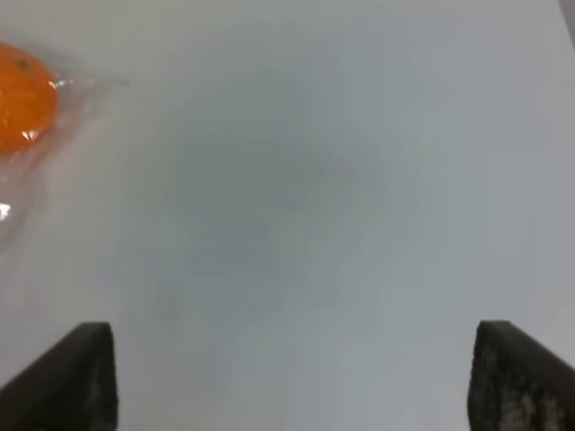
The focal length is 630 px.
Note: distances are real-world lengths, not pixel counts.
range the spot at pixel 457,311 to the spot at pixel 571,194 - 133 mm.
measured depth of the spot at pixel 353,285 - 423 mm.
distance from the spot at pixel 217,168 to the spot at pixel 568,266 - 251 mm.
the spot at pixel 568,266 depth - 440 mm.
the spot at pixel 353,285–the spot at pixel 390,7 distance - 265 mm.
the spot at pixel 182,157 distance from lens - 464 mm.
